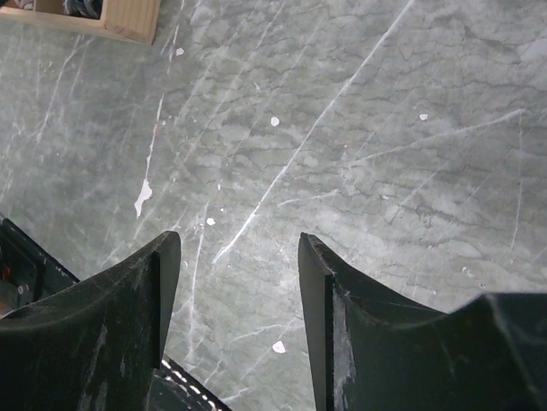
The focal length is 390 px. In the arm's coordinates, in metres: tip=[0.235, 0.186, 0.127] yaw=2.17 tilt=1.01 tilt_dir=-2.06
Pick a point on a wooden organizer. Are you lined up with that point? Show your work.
Wooden organizer: at (127, 23)
Going straight down, the gripper lands at: (356, 219)
Gap right in the image ≈ -0.178 m
Gap up in the image ≈ 0.149 m
Image right, in the arm's axes = (cos(yaw), sin(yaw)) = (cos(2.17), sin(2.17)) = (-0.564, 0.826)
Image up, in the arm's axes = (-sin(yaw), cos(yaw)) = (-0.826, -0.564)
Move = gap right * image right + gap up * image up = -0.178 * (-0.564, 0.826) + 0.149 * (-0.826, -0.564) = (-0.023, -0.231) m
New position = tip + move = (0.235, 0.186) + (-0.023, -0.231) = (0.212, -0.045) m
Distance to move = sqrt((-0.023)^2 + (-0.231)^2) = 0.232 m
Lined up (within 0.02 m)? 0.232 >= 0.02, so no
